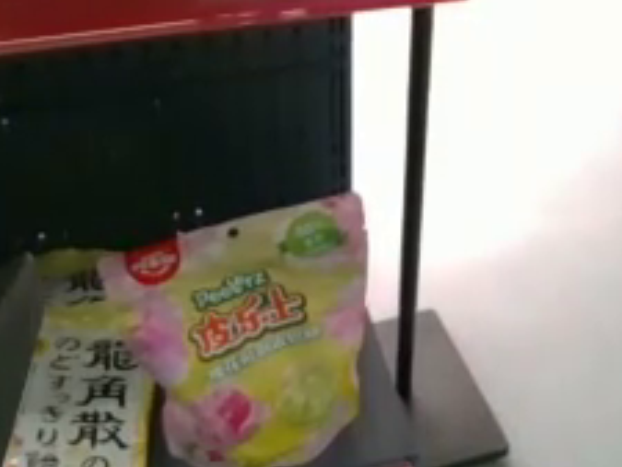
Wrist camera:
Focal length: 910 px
Tell me the distance from the viewpoint to the snack bags at (247, 332).
A. 1.058 meters
B. 0.607 meters

B.

Is point (103, 252) or is point (490, 139) the farther one from the camera?
A. point (490, 139)
B. point (103, 252)

A.

From this vantage point, how far off is point (617, 451)?
A. 0.410 meters
B. 0.227 meters
C. 1.337 meters
D. 0.741 meters

C.

Depth order question: does point (471, 363) come after point (34, 460) going away from the camera?
A. No
B. Yes

B.

